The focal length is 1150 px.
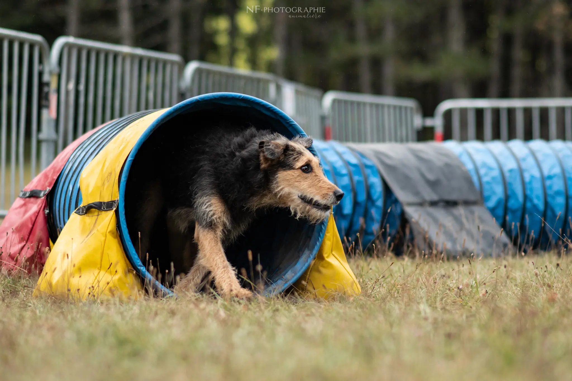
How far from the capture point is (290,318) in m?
6.01

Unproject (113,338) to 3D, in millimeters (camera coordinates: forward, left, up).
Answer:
(5020, 754, -646)

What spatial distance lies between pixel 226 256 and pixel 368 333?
4.93 metres

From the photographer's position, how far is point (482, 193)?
12617mm

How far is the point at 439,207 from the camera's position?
12.1m

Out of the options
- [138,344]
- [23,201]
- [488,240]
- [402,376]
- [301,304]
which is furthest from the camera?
[488,240]

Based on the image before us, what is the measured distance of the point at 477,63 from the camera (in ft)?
141

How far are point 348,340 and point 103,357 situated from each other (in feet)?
3.45

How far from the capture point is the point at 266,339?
5.09m

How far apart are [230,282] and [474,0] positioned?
4368 cm

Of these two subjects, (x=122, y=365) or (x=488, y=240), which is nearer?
(x=122, y=365)

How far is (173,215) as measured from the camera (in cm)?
911

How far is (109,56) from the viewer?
14172 mm

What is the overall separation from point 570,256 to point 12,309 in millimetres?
6046

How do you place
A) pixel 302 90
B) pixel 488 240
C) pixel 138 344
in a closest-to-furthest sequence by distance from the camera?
1. pixel 138 344
2. pixel 488 240
3. pixel 302 90

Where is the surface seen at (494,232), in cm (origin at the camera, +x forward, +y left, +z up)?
(1173, -213, -43)

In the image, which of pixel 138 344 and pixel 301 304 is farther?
pixel 301 304

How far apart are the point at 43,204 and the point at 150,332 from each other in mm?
4160

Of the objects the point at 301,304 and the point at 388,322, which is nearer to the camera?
the point at 388,322

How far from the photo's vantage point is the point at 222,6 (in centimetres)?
5981

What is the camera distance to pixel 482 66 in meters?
42.6

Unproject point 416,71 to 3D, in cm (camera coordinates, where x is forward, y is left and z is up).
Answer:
(4522, -515, 470)

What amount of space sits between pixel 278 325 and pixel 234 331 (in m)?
0.43
